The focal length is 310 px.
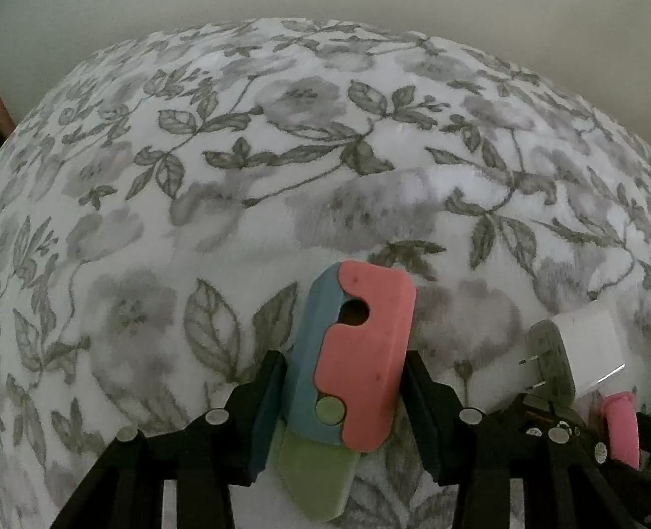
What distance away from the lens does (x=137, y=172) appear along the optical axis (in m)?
0.18

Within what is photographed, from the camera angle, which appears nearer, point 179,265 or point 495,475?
point 495,475

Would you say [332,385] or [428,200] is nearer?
[332,385]

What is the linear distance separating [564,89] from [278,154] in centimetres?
34.6

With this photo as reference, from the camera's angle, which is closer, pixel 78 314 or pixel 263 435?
pixel 263 435

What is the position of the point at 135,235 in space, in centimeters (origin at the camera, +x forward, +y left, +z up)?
(15.4, 11.0, 1.8)

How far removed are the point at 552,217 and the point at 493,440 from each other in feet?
0.50

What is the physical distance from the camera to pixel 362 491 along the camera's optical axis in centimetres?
9.9

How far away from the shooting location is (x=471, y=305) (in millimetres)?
132

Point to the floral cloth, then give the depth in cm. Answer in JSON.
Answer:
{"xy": [291, 161], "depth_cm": 17.4}

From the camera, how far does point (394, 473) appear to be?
102mm

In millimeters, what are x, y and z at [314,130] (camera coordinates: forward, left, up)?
(186, 8, 87)

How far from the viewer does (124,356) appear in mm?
123

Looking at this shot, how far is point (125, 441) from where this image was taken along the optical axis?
6.1cm

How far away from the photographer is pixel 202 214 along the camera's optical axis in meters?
0.16

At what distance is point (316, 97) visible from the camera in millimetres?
204

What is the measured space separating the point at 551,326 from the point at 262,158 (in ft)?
0.58

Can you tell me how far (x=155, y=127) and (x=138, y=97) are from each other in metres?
0.08
